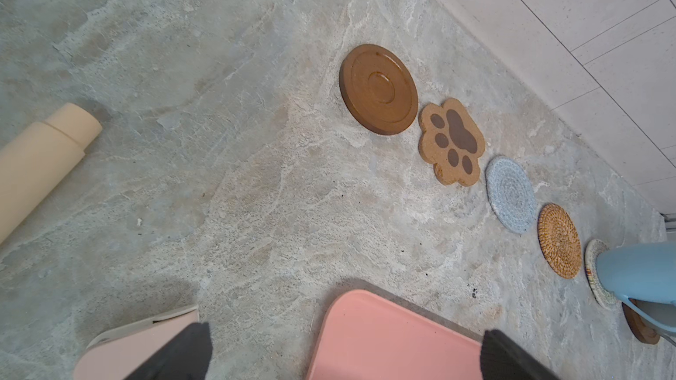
### Figure out whether the coaster @ column 510, row 192 lies left or right of the hand. Tell me briefly.
Right!

### What advance is still needed to bring the fingertips level with the coaster @ column 510, row 192, in cm? Round it. Tell me briefly.
Still 31 centimetres.

### Along the gripper's forward direction, how far do the fingertips have left to the beige roll @ column 24, row 176, in cm? Round it. Tell me briefly.
Roughly 9 centimetres ahead of the tips.

